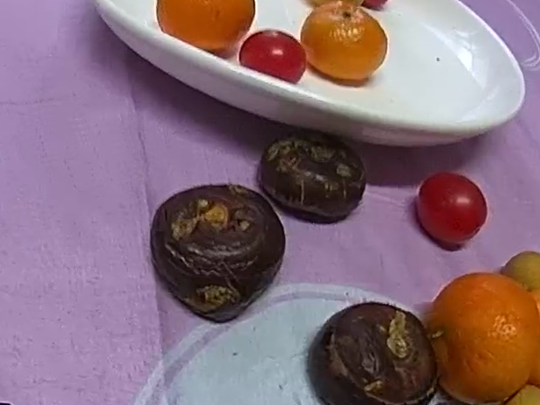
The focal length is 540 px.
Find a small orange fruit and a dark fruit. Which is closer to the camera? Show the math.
Small orange fruit: pixel (203, 6), depth ≈ 21.5 cm
Dark fruit: pixel (218, 239), depth ≈ 16.6 cm
Depths: 16.6 < 21.5
Closer: dark fruit
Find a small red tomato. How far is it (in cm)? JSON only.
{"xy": [450, 208], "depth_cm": 20.5}
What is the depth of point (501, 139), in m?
0.279
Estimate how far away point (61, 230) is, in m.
0.182
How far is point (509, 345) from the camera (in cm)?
15.1
